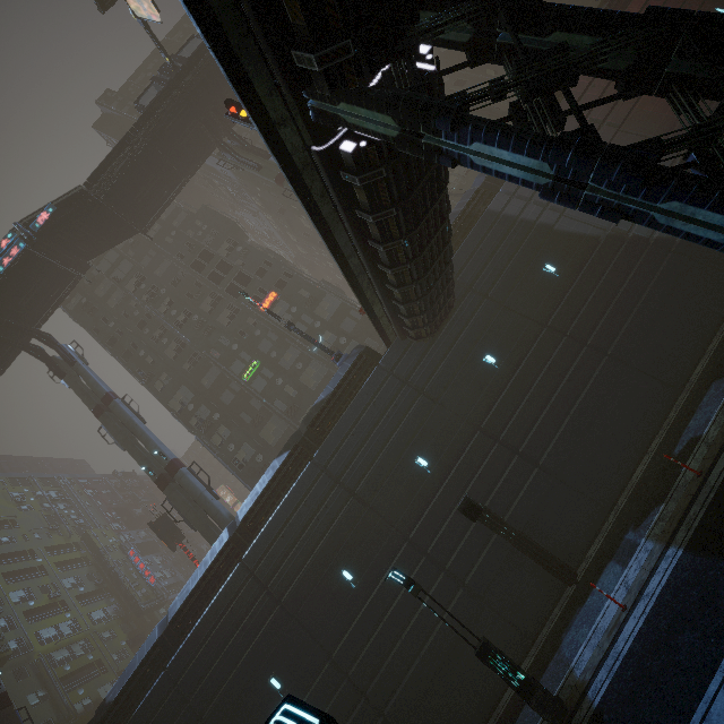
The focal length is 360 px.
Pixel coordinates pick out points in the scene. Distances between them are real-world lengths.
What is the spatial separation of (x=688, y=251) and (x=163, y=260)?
4658cm

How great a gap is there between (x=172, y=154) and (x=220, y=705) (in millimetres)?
37201

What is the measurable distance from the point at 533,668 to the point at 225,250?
4172cm

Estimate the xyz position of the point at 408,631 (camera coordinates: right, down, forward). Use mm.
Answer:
(1970, 11319, 15188)

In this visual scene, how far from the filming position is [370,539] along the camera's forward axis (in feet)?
55.3

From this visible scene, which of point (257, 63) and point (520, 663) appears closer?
point (257, 63)

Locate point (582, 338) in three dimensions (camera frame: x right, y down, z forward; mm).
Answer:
(10266, -1082, 16891)

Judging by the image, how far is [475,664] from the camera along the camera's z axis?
1445 cm

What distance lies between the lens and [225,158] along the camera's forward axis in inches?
1348

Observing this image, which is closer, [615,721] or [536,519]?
[615,721]

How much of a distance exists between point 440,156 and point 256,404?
30.0m

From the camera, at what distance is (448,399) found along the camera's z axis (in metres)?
17.8

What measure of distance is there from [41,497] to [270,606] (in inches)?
2469

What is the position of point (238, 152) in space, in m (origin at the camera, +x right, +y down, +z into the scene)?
(-11.77, -19.94, 34.41)

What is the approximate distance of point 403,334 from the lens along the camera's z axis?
18438 millimetres

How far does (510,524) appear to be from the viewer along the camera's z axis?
50.5 ft

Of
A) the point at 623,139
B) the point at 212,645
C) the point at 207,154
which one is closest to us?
the point at 212,645

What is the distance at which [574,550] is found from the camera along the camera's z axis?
14719mm

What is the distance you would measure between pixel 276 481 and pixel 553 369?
1488cm

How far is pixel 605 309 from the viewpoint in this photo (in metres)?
17.2

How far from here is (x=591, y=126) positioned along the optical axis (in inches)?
209

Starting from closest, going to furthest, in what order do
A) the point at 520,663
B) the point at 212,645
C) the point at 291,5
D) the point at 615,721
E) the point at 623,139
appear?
the point at 291,5, the point at 615,721, the point at 520,663, the point at 212,645, the point at 623,139
